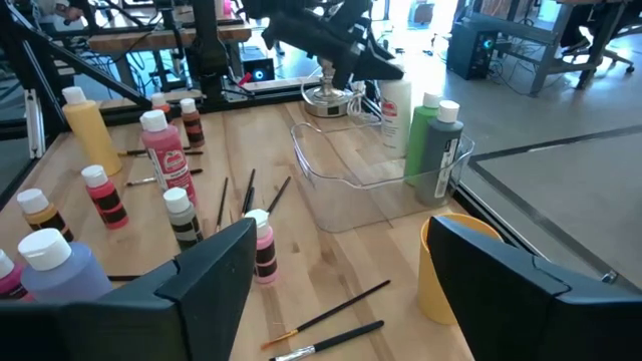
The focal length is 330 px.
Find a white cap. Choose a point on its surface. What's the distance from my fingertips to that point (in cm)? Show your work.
Where the fingertips would meet: pixel (351, 234), depth: about 10.9 cm
White cap: pixel (43, 247), depth: about 24.7 cm
Ahead = object depth - fingertip depth = 24.7 - 10.9 = 13.8 cm
Right of the fingertips: about -22.1 cm
Down from the fingertips: about 3.4 cm
Distance = sqrt(ahead^2 + right^2 + down^2) = sqrt(13.8^2 + (-22.1)^2 + 3.4^2) = 26.3 cm
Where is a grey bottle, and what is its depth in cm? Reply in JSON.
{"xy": [444, 129], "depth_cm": 45.0}
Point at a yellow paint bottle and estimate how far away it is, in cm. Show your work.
Position in the image: (81, 110)
Edges: (71, 88), (110, 174)
Size in pixels = sqrt((110 - 71)^2 + (174 - 88)^2) = 94 px
Real size: about 16.1 cm
Depth = focal length * real size / size in pixels = 330 * 16.1 / 94 = 56.5 cm
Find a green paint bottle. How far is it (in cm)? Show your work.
Position in the image: (424, 114)
Edges: (408, 183), (430, 91)
Size in pixels = sqrt((430 - 408)^2 + (183 - 91)^2) = 95 px
Real size: about 14.3 cm
Depth = focal length * real size / size in pixels = 330 * 14.3 / 95 = 49.7 cm
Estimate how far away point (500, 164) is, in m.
2.118
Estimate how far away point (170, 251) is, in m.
0.457
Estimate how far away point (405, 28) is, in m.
4.883
